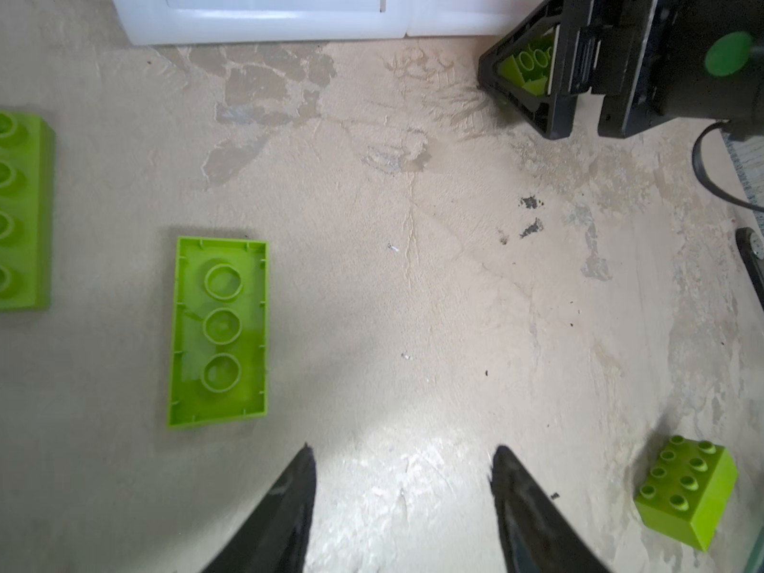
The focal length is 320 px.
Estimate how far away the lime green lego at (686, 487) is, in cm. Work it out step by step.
Physical size ≈ 6.4 cm
Opposite edges: (666, 534), (707, 441)
Size in the image = √((707 - 666)² + (534 - 441)²) = 102 px
Depth = focal length × physical size / size in the image = 320 × 6.4 / 102 = 20.1 cm
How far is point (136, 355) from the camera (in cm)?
11.9
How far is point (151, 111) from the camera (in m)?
0.136
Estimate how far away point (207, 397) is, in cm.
11.6
